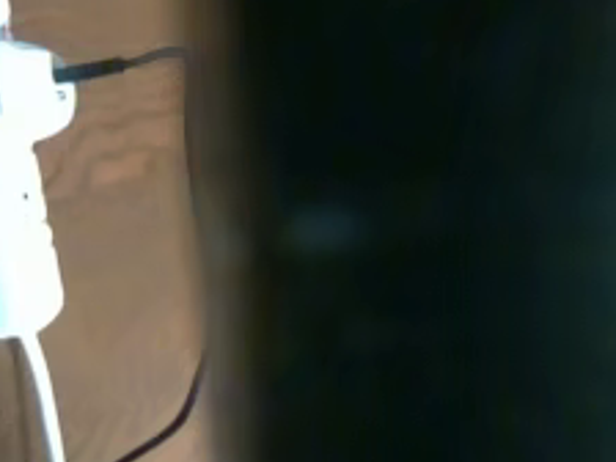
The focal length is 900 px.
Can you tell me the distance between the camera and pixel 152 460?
0.675 metres

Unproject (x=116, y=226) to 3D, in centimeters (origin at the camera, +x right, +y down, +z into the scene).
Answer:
(-13.4, -0.4, 66.6)

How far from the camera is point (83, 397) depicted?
0.589 m

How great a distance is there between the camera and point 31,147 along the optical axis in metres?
0.523

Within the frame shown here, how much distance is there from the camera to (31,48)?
0.465 m

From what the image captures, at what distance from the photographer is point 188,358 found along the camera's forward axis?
0.770 m

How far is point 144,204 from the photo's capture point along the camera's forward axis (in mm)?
720

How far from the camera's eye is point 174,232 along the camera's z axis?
0.771m

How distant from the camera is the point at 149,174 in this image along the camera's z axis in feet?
2.427
